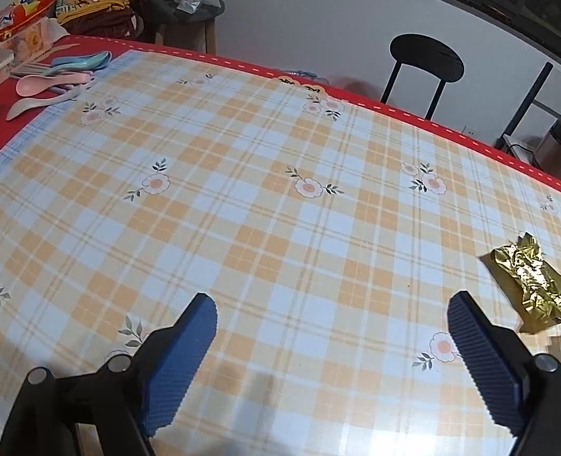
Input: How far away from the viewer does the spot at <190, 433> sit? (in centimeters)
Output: 19.5 centimeters
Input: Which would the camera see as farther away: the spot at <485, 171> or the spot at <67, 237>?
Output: the spot at <485, 171>
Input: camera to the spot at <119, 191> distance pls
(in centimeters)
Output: 31.8 centimeters
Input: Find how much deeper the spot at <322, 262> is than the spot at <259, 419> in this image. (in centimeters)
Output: 9.3 centimeters
